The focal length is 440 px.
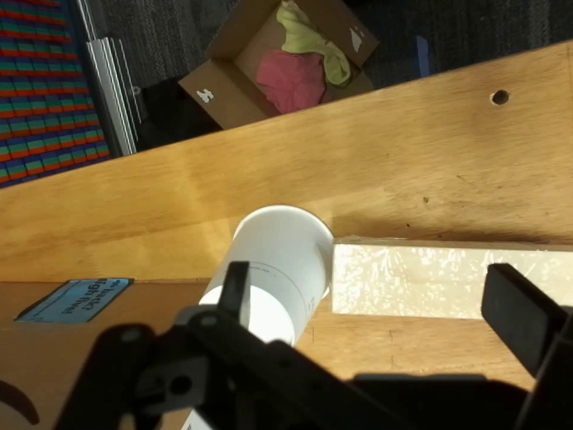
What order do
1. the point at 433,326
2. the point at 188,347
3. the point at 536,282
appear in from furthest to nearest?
the point at 433,326, the point at 536,282, the point at 188,347

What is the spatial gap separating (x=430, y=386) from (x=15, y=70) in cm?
120.0

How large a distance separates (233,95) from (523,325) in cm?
101.7

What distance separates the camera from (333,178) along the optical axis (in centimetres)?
33.3

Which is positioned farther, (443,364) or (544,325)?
(443,364)

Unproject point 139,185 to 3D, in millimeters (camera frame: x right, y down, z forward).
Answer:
(-125, -25, 373)

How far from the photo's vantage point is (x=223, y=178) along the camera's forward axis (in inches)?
13.93

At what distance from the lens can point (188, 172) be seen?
1.180 feet

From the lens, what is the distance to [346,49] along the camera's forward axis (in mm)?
1005

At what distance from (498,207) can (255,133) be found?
0.185 m

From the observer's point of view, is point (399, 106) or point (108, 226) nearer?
point (399, 106)

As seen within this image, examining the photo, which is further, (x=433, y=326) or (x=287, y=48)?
(x=287, y=48)

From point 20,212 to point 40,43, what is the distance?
0.911 meters

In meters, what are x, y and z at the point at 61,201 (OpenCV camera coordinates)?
(-0.203, -0.012, 0.396)

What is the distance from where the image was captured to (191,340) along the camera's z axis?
11.1 cm

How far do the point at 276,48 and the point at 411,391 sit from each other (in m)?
1.207

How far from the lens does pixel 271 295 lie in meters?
0.245

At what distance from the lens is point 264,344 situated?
9.8 centimetres

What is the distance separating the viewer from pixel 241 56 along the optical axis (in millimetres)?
1221

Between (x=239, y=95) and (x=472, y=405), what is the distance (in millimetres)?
1059

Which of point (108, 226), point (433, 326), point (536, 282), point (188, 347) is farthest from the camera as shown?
point (108, 226)

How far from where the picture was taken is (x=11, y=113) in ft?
3.243

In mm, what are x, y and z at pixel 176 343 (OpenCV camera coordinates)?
(-28, 33, 113)
